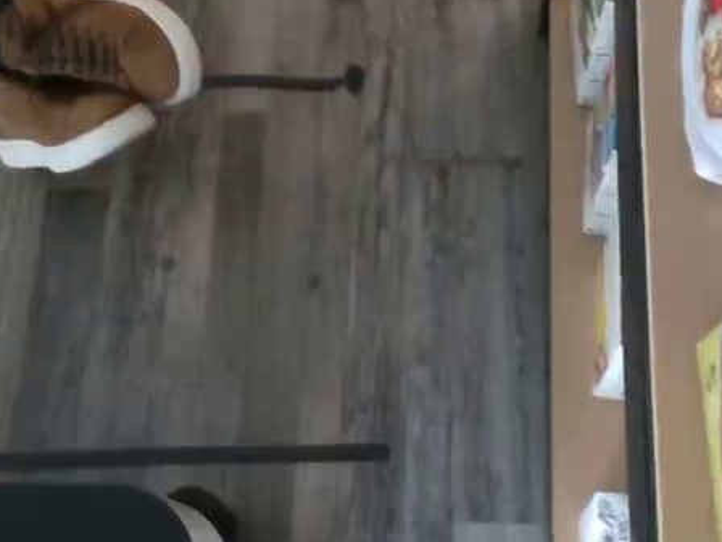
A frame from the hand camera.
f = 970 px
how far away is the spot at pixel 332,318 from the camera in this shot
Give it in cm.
112.1 centimetres
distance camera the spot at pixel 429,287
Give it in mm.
1119 millimetres
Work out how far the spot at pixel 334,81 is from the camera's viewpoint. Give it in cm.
123.3 centimetres
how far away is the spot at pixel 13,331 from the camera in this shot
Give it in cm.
117.0 centimetres
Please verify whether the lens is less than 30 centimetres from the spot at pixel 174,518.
no
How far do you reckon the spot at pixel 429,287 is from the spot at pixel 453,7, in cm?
38.5 centimetres
